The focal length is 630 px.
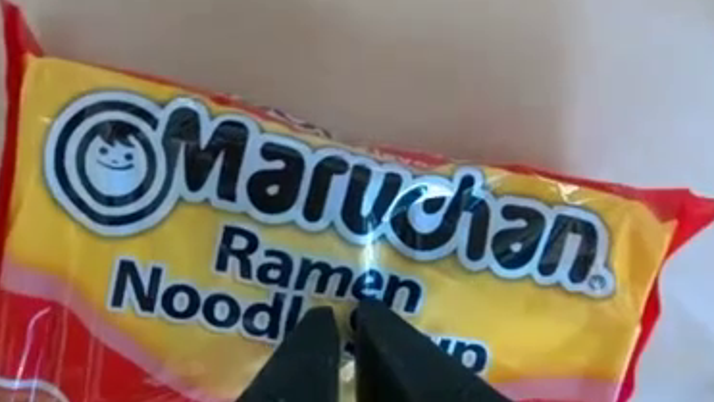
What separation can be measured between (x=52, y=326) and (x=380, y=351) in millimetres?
57

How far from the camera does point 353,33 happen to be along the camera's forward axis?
0.118 meters

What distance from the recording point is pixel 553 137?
0.129 metres

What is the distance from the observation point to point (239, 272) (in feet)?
0.347

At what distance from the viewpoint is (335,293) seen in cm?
11.0

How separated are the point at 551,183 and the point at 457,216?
1.8 cm

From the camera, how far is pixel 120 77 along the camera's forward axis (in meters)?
0.099

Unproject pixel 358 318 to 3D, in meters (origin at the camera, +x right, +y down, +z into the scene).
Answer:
(0.000, 0.019, 0.102)

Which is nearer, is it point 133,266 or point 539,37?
point 133,266

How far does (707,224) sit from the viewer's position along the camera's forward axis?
0.133 m

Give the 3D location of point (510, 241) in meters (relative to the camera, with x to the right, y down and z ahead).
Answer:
(0.026, 0.007, 0.114)

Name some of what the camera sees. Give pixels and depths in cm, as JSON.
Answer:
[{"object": "red beef packet", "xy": [310, 297], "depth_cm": 10.9}]

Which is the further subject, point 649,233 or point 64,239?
point 649,233

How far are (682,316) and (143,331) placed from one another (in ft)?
0.374

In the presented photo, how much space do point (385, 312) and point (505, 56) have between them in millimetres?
54

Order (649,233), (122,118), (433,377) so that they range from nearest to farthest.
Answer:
(433,377) < (122,118) < (649,233)

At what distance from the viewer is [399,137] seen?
0.405 feet

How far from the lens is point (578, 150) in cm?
13.1
